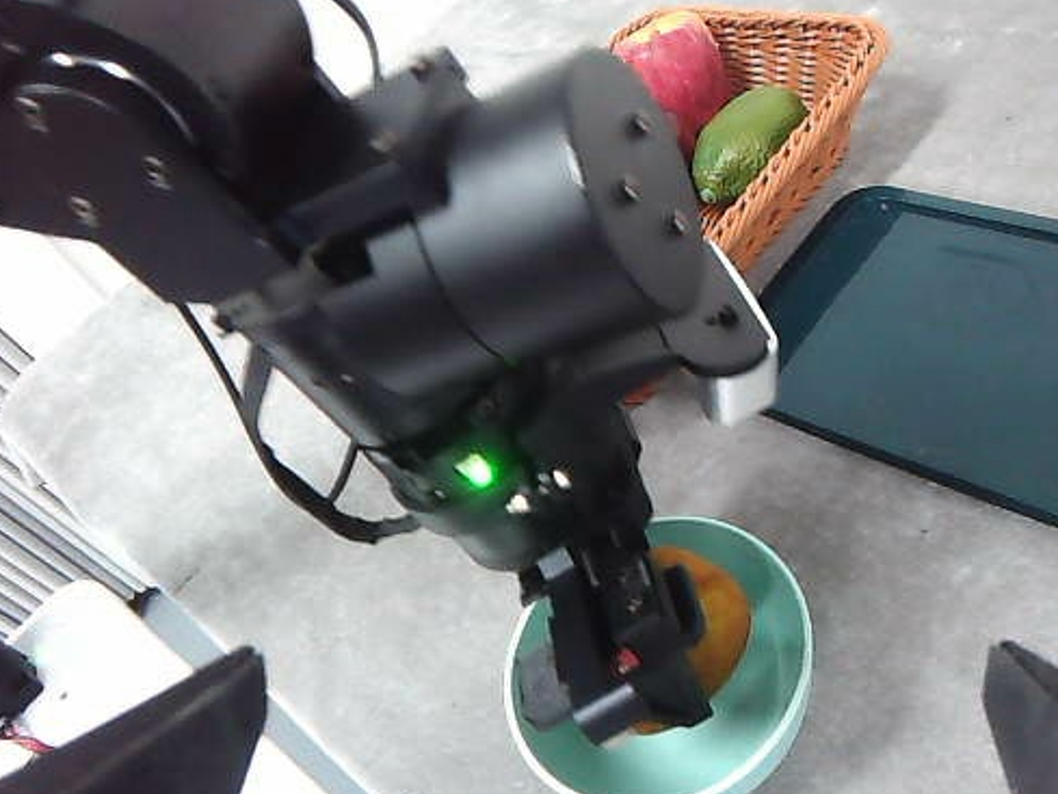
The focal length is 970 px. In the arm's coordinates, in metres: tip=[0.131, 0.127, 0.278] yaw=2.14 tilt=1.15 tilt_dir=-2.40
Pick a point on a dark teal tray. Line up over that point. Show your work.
Dark teal tray: pixel (1041, 368)
Going straight down, the gripper lands: below the image
Offset right in the image ≈ 0.107 m
Offset up in the image ≈ 0.265 m
Image right, in the arm's axes = (cos(yaw), sin(yaw)) = (cos(2.14), sin(2.14)) = (-0.539, 0.842)
Image up, in the arm's axes = (-sin(yaw), cos(yaw)) = (-0.842, -0.539)
Move = offset right × image right + offset up × image up = 0.107 × (-0.539, 0.842) + 0.265 × (-0.842, -0.539) = (-0.281, -0.053) m
Target = tip + move = (0.131, 0.127) + (-0.281, -0.053) = (-0.150, 0.074) m
Distance to move = √((-0.281)² + (-0.053)²) = 0.286 m
Lined up to begin with (within 0.02 m)? 0.286 ≥ 0.02, so no
